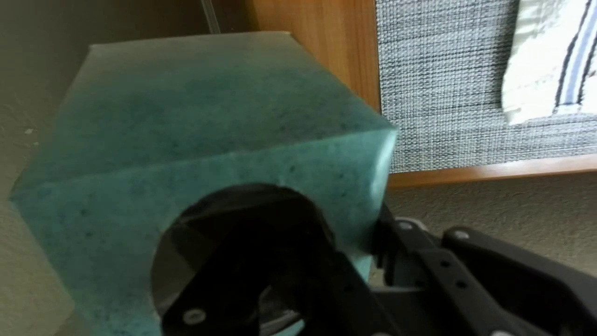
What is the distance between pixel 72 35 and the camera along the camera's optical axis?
1.213ft

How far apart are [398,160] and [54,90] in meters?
0.35

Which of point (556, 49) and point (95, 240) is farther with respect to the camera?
point (556, 49)

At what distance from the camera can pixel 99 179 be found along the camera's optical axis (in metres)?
0.08

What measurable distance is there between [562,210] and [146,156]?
0.37 meters

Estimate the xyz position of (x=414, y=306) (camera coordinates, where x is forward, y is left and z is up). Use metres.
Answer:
(0.090, -0.030, -0.036)

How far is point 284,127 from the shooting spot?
10.1 cm

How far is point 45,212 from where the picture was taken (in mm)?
82

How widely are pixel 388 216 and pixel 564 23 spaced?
17.2 cm

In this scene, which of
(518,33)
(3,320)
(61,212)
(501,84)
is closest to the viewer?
(61,212)

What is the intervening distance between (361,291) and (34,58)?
0.40m

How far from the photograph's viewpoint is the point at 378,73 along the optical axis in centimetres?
23.2

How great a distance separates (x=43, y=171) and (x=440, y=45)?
220 mm

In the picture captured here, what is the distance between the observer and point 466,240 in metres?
0.12

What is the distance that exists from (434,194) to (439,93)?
0.16m

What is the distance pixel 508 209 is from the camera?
1.097 feet

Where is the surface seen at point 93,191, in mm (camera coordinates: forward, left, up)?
(83, 50, -5)

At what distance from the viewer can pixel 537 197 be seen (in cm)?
33.9

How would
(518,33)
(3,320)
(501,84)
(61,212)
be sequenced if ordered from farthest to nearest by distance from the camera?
(3,320) → (501,84) → (518,33) → (61,212)

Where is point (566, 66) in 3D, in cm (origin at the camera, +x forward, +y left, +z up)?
(21.7, -16.8, 6.6)

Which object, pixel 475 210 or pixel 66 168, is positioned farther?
pixel 475 210

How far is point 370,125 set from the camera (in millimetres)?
103

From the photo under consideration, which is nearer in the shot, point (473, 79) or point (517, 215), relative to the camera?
point (473, 79)
